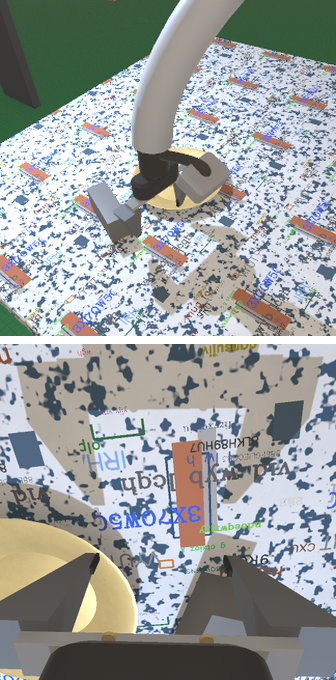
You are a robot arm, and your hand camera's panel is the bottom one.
Of the surface at [270, 429] and the surface at [211, 537], the one with the larger depth is the surface at [211, 537].
The plate at [25, 560] appears at a camera distance of 0.182 m.
When the surface at [155, 627] and the surface at [116, 358] are compared by camera distance, the farther is the surface at [155, 627].
Measured from the camera, the surface at [291, 407] is 0.148 m away.
Checking the surface at [197, 614] against the surface at [259, 404], the farther from the camera turns out to be the surface at [197, 614].
Taking depth into account, the plate at [25, 560] and the surface at [270, 429] are 0.194 m apart.
